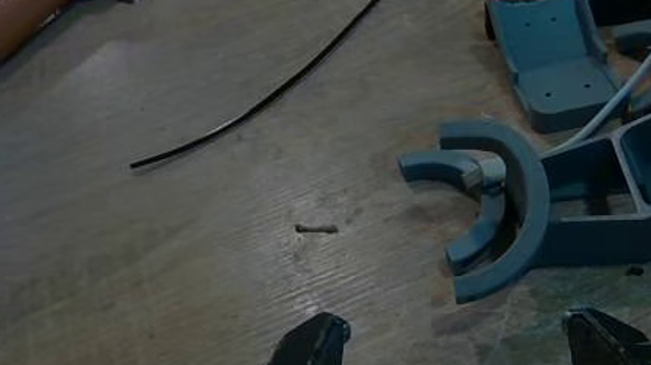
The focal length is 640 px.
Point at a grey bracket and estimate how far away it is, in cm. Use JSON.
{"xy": [550, 39], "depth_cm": 28.6}
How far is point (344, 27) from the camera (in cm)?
34.4
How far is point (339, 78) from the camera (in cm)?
31.2
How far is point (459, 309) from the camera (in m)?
0.212
